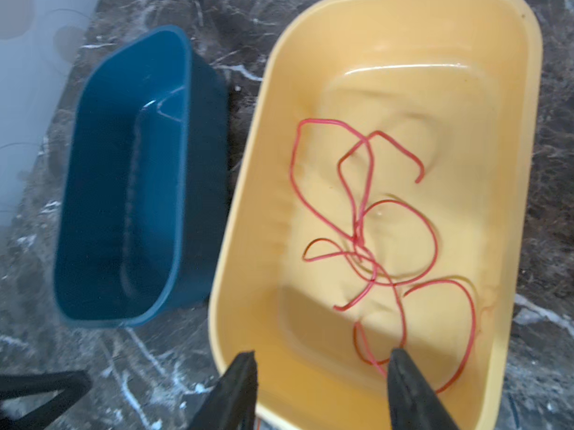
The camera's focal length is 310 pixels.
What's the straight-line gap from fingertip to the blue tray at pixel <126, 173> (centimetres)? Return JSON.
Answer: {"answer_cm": 34.5}
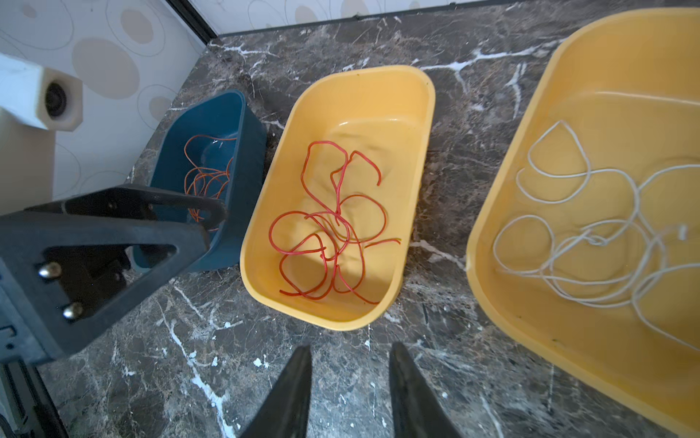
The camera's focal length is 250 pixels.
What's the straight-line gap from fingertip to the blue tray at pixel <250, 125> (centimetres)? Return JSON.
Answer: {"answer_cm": 32.7}
